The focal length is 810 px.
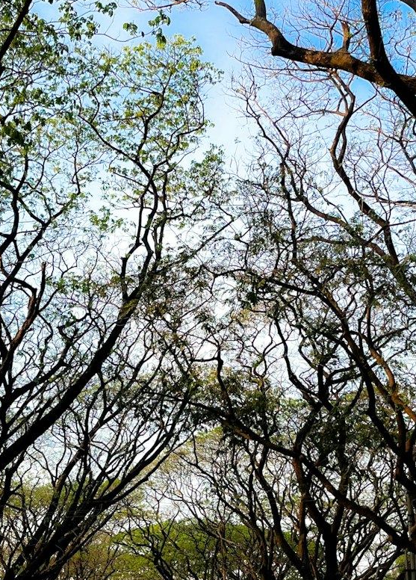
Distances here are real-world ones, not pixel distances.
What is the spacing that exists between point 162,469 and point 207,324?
14.6 meters

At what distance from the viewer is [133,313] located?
1583 centimetres

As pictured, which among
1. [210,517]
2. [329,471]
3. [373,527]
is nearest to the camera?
[329,471]

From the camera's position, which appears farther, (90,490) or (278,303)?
(90,490)

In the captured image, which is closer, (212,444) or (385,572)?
(385,572)

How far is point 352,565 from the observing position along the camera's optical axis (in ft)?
77.5

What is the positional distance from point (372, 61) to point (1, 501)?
604 inches

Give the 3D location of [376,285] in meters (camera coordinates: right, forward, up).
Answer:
(2.92, 14.27, 0.08)

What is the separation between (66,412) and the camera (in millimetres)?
20762

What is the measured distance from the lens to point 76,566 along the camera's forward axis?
120ft

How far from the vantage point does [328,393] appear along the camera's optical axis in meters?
16.5

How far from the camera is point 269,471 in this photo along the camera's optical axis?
2506 centimetres

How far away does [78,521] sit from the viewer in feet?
65.5

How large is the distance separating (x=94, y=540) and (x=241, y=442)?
21.5 m

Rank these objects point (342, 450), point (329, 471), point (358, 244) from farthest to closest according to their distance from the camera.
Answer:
point (329, 471)
point (342, 450)
point (358, 244)

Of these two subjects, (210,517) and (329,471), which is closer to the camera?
(329,471)

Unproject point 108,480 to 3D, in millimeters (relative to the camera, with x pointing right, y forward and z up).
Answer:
(-2548, 20882, -4869)

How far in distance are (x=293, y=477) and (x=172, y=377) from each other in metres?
7.99

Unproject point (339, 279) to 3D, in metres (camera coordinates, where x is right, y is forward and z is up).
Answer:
(2.33, 14.53, 0.18)

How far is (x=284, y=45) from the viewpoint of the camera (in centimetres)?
803

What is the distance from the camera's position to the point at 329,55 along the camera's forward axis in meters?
7.87

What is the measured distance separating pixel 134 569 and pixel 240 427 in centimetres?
2889

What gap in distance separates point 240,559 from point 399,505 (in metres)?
11.7
